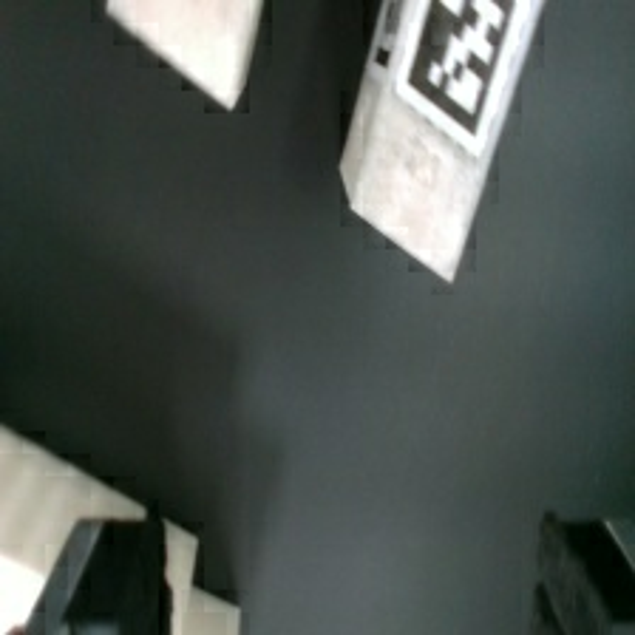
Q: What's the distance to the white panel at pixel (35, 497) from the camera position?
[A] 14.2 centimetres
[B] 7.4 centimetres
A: A
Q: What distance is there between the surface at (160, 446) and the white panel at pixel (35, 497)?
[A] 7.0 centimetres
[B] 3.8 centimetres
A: B
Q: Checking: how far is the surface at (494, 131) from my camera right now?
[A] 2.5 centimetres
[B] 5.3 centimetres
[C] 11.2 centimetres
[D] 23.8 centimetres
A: C
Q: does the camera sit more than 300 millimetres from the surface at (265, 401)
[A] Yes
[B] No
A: B
